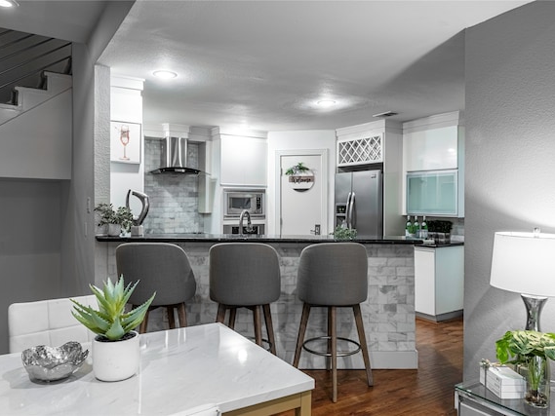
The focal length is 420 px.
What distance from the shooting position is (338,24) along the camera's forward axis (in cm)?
256

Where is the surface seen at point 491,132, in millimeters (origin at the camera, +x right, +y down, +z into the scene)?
(1241, -436, 2440)

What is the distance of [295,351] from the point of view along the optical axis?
10.7 feet

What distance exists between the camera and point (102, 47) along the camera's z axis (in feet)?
9.85

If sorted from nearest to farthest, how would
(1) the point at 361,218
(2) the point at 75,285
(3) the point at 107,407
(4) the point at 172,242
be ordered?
(3) the point at 107,407, (4) the point at 172,242, (2) the point at 75,285, (1) the point at 361,218

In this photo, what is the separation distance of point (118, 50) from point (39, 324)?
6.59 feet

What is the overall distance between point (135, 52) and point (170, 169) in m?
2.63

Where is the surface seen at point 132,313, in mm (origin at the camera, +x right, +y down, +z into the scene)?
(-488, 354, 1437)

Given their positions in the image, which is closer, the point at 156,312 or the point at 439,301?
the point at 156,312

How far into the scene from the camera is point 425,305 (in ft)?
15.8

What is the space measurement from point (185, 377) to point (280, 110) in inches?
153

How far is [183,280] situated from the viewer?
2.85 m

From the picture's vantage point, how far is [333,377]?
9.29 ft

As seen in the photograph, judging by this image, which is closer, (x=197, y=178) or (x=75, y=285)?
(x=75, y=285)

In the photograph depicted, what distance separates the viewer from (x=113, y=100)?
362 centimetres

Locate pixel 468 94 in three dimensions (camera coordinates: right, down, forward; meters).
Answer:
(1.17, -0.69, 2.57)

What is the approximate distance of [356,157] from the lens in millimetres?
5864

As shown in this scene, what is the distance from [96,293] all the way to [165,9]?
1695mm

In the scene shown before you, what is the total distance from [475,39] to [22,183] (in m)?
4.30

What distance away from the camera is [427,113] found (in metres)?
4.95

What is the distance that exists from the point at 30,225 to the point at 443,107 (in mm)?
4572

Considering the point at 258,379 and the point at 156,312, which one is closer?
the point at 258,379

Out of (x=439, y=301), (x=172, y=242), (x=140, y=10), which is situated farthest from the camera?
(x=439, y=301)
